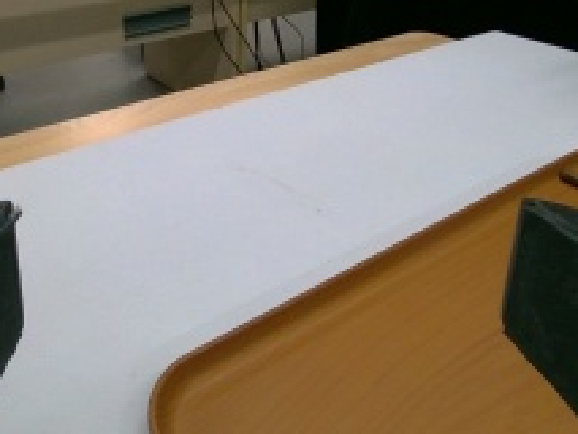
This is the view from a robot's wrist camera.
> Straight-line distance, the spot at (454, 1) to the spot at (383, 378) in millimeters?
1278
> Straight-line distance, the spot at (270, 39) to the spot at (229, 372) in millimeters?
1688
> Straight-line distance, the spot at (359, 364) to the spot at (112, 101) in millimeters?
1857
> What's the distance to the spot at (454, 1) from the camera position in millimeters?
1365
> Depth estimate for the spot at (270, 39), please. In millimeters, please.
1822
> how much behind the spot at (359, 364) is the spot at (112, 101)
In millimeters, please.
1683
